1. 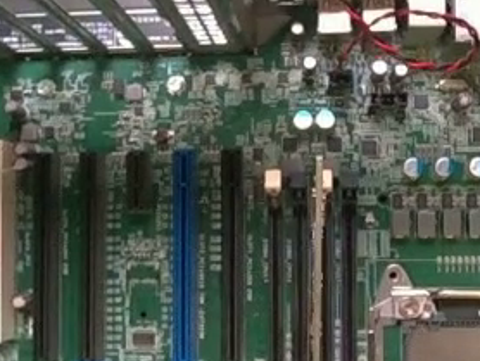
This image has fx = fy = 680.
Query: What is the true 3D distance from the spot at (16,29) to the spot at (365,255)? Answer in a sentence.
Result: They're about 16.9 cm apart.
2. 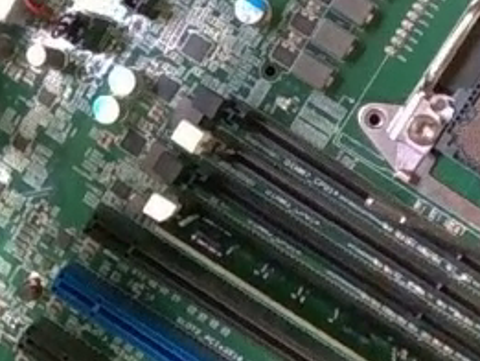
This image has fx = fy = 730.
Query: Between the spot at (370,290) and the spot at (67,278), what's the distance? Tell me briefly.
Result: Around 8.7 cm.
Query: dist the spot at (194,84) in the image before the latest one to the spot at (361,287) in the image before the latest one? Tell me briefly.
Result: Roughly 11.4 cm in a straight line.
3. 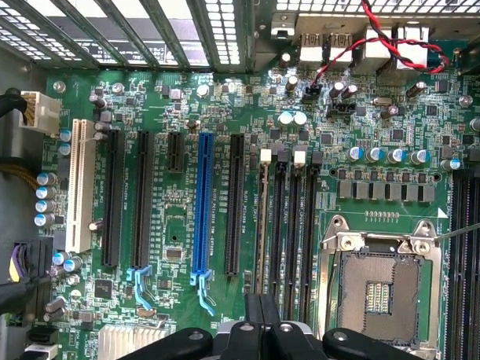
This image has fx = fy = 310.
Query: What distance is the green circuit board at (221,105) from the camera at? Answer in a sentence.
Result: The camera is 21.0 cm from the green circuit board at (221,105).
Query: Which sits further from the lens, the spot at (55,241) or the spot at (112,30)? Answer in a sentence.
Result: It's the spot at (55,241).
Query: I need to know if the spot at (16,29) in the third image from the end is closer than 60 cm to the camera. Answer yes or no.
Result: yes
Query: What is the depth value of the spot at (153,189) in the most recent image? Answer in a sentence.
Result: The depth is 20.9 cm.
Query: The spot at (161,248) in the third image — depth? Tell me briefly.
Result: Somewhere near 20.7 cm.
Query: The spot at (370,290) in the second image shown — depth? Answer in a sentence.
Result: It's roughly 20.3 cm from the lens.
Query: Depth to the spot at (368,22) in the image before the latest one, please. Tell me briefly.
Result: 20.0 cm.
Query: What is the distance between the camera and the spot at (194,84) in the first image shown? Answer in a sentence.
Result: That's 30.2 cm.
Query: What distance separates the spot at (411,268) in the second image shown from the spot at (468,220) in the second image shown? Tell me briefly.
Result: Best guess: 2.1 cm.
